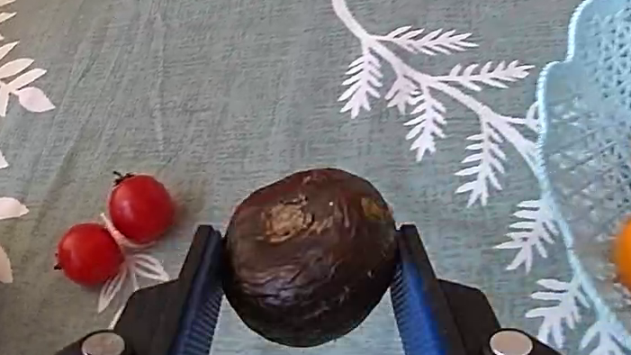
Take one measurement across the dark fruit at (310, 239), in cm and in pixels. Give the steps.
Actual size ≈ 4.0 cm
Endpoints: (310, 170), (310, 346)
Size in pixels = 346 - 170 = 176 px
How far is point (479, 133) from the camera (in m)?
0.242
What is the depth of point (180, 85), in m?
0.313
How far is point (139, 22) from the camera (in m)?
0.365
